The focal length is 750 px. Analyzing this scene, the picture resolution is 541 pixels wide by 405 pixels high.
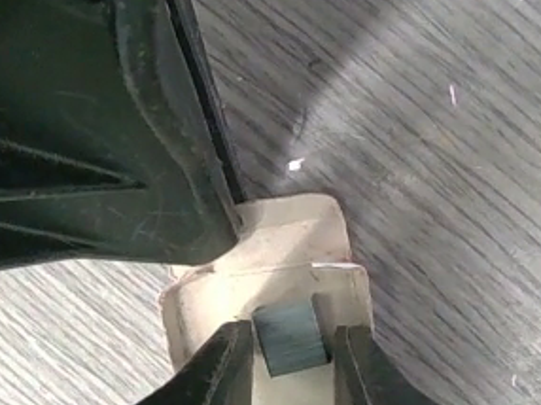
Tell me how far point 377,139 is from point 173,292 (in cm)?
5.3

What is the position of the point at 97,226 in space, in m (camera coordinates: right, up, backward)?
(-0.028, -0.004, -0.121)

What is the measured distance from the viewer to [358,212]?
0.147 meters

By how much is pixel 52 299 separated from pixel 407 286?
7.7 cm

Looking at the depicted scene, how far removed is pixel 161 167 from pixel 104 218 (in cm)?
1.8

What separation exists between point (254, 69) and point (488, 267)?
0.198 ft

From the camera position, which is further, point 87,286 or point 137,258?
point 87,286

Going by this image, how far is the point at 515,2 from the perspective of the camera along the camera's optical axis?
13.8 cm

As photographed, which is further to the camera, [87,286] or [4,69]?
[87,286]

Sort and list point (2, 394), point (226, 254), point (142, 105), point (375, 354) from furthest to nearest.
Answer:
point (2, 394) → point (226, 254) → point (375, 354) → point (142, 105)

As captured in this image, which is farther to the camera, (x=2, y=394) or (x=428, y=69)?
(x=2, y=394)

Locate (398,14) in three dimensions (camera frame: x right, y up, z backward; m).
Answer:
(0.024, 0.036, -0.143)

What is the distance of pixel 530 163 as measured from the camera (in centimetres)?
13.9

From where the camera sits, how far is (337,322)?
0.148 m

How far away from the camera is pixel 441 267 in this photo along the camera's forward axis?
145mm

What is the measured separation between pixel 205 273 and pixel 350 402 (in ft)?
0.188

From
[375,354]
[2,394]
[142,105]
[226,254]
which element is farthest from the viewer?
[2,394]

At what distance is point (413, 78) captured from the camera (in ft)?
0.470

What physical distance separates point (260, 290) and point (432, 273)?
0.114ft

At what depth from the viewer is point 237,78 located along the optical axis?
0.495 ft

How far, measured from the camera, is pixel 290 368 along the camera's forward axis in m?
0.149

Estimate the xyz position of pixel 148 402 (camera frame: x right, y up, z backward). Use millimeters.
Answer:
(-17, -27, -101)

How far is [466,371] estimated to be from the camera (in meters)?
0.145
